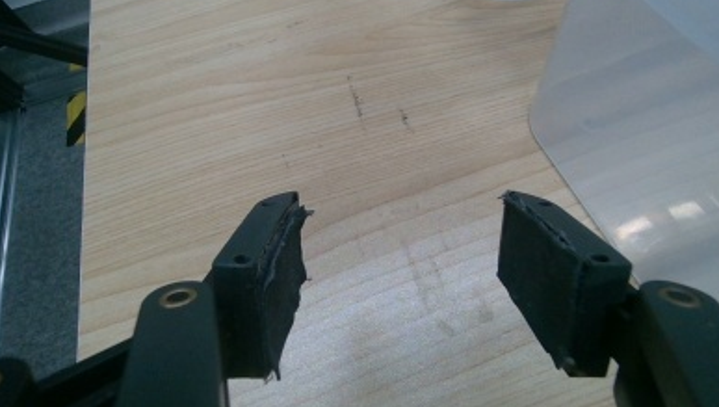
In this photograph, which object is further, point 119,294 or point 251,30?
point 251,30

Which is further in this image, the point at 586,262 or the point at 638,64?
the point at 638,64

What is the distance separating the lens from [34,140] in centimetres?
105.3

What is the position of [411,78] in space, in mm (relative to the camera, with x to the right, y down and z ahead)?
(28, -67, 215)

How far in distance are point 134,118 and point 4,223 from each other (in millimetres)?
1017

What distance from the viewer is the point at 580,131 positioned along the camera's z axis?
155 millimetres

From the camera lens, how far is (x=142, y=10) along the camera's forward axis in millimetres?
269

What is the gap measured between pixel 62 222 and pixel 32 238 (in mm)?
72

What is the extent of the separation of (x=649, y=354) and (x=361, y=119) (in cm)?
16.6

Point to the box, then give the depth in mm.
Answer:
[654,116], 119 mm

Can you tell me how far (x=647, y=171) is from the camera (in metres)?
0.130

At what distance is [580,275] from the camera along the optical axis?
72 millimetres

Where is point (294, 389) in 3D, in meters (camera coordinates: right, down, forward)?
(-0.025, 0.071, 0.154)

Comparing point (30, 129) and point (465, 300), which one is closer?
point (465, 300)

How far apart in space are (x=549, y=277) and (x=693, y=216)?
7.4 cm

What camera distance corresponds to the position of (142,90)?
23.6cm

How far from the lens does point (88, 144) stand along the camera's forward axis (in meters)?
0.222

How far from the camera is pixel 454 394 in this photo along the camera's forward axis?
14.6 centimetres
